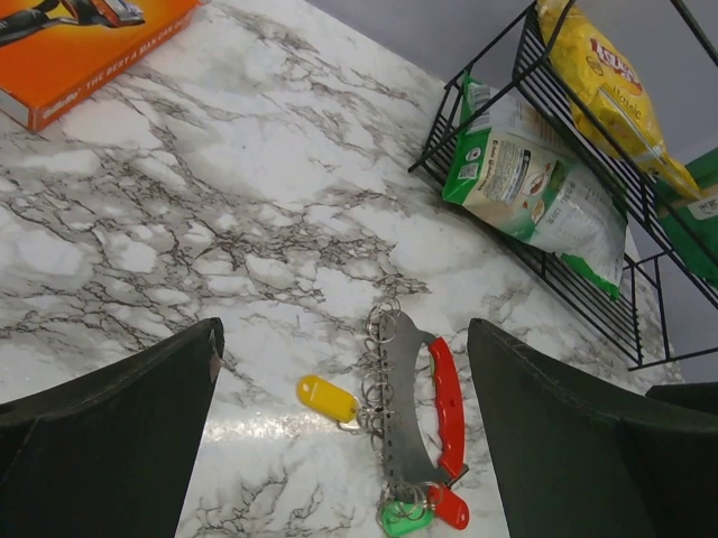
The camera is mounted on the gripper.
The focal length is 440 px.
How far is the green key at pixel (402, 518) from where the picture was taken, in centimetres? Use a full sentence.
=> The green key at pixel (402, 518) sits 31.0 cm from the camera.
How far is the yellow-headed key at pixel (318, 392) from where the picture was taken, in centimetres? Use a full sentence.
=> The yellow-headed key at pixel (318, 392) sits 31.0 cm from the camera.
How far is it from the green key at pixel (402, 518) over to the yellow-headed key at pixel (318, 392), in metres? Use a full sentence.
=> distance from the green key at pixel (402, 518) to the yellow-headed key at pixel (318, 392) is roughly 0.108 m
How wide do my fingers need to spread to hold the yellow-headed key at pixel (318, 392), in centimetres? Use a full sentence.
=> The real-world width of the yellow-headed key at pixel (318, 392) is close to 2.2 cm.
